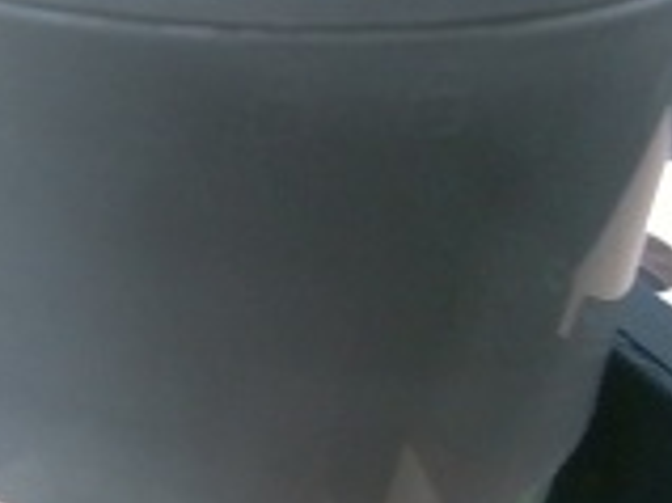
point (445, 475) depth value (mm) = 65
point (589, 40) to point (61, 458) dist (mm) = 40
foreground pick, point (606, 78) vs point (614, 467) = point (606, 78)
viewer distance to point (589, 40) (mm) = 51
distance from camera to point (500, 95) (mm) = 50
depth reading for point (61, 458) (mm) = 58
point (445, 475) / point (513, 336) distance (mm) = 11
